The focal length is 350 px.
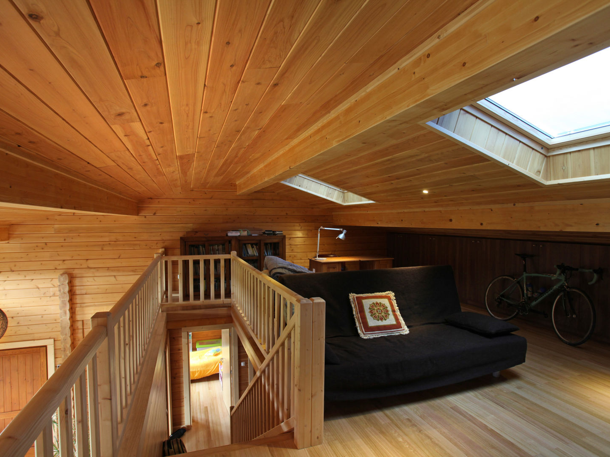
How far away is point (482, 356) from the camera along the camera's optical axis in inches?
117

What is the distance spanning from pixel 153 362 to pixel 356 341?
182cm

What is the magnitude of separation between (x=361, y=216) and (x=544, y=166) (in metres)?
3.41

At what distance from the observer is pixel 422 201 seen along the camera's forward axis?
4190mm

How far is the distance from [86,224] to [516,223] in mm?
5983

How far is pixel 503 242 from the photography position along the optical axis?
5285 mm

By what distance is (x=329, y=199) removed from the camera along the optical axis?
5.53m

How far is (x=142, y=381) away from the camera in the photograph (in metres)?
2.56

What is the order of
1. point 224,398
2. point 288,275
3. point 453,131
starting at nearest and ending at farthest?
1. point 453,131
2. point 288,275
3. point 224,398

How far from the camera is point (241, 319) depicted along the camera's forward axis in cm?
416

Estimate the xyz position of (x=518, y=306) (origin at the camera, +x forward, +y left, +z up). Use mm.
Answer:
(4787, -2905, -1073)

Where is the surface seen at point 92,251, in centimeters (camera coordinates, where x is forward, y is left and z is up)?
(562, 352, -38)

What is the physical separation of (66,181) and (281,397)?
7.10 feet

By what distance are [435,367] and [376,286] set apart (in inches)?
42.5

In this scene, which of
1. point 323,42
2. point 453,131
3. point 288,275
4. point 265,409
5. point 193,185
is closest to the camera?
point 323,42

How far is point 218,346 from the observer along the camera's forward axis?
8526 millimetres

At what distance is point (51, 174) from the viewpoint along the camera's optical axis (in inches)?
85.9

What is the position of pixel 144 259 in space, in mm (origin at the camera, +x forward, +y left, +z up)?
(5849, 2761, -534)

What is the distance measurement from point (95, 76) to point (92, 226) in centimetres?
535

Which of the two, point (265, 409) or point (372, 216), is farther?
point (372, 216)

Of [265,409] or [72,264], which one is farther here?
[72,264]

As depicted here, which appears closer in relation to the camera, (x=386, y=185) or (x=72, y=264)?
(x=386, y=185)

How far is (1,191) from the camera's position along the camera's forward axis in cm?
155
